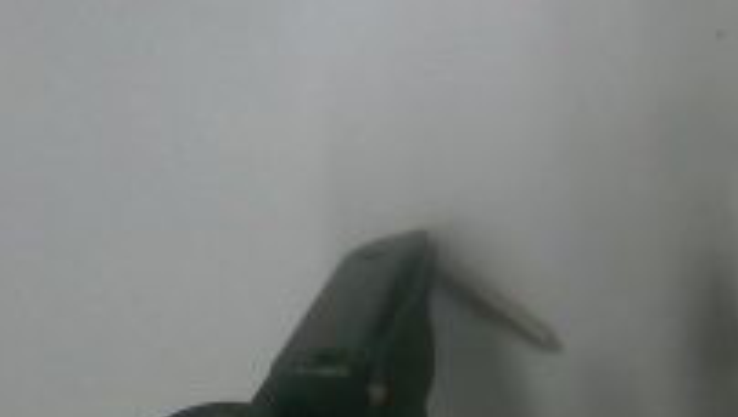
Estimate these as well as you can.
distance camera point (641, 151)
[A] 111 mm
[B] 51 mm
A

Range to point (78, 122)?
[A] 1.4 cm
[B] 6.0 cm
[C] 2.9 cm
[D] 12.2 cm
D

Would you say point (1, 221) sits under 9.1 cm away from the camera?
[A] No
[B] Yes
A

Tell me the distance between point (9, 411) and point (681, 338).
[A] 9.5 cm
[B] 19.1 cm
A

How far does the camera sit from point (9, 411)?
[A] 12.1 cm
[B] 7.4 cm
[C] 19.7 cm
A

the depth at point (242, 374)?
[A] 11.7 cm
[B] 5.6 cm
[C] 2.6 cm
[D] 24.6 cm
A

